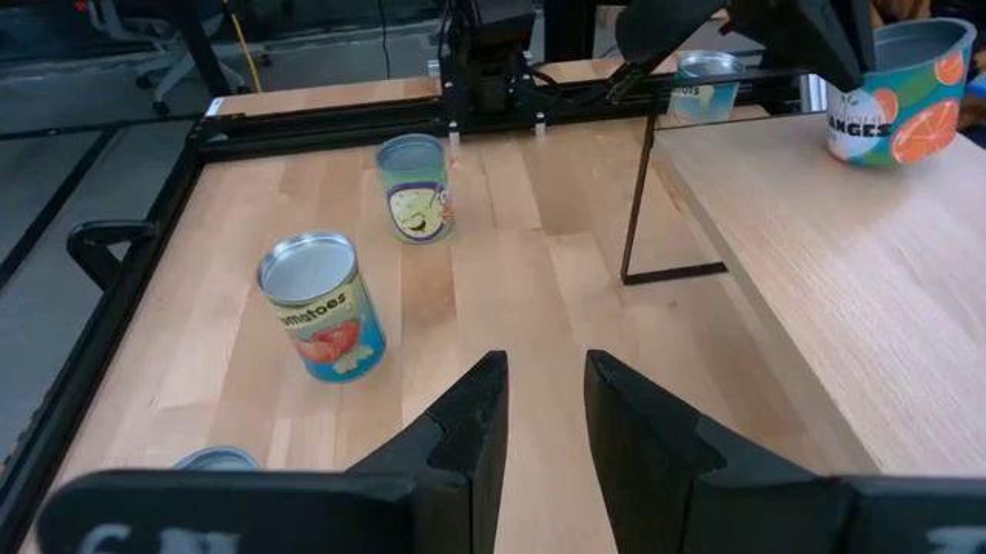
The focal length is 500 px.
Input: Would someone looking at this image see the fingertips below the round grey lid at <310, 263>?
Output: Yes.
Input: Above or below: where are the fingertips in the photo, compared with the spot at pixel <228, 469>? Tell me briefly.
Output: The fingertips appear above the spot at pixel <228, 469> in the photo.
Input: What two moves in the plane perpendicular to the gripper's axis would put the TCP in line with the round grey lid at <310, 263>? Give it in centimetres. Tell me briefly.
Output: It's 13.9 centimetres left and 4.9 centimetres down.
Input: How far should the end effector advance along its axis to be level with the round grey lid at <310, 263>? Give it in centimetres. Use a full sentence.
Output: Along the gripper's pointing direction, the round grey lid at <310, 263> lies ahead of the fingertips by 22.7 centimetres.
